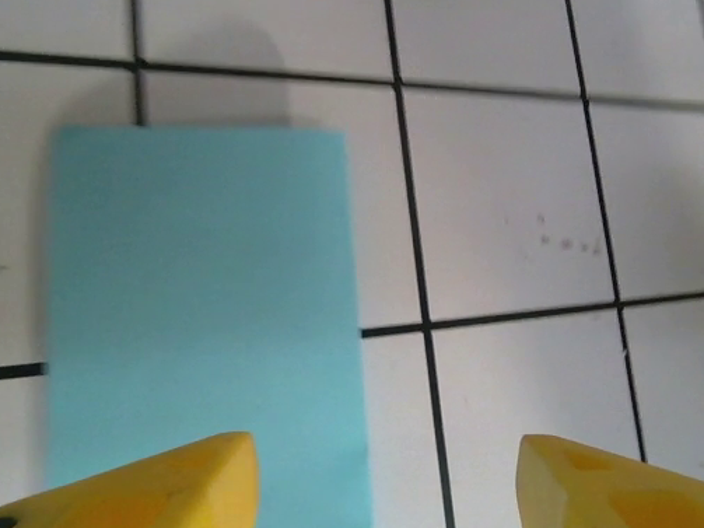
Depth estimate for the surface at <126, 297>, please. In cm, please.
18.2 centimetres from the camera.
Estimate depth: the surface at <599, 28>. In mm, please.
Close to 272 millimetres.
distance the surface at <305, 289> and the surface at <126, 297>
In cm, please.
~6.0 centimetres
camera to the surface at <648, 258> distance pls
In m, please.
Depth: 0.259 metres.
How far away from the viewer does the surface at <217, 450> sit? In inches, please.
It's roughly 3.3 inches from the lens.
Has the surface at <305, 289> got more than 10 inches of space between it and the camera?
no
